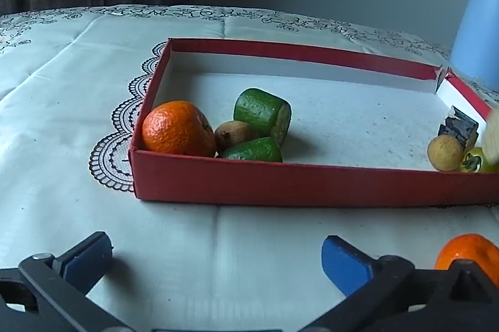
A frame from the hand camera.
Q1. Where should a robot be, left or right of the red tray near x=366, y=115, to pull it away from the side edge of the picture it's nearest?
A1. Left

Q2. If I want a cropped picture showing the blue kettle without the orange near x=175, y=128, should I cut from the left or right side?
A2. Left

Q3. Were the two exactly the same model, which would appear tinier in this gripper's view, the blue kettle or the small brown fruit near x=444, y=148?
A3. The blue kettle

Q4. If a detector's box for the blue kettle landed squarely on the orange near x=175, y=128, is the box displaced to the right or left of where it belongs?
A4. Left

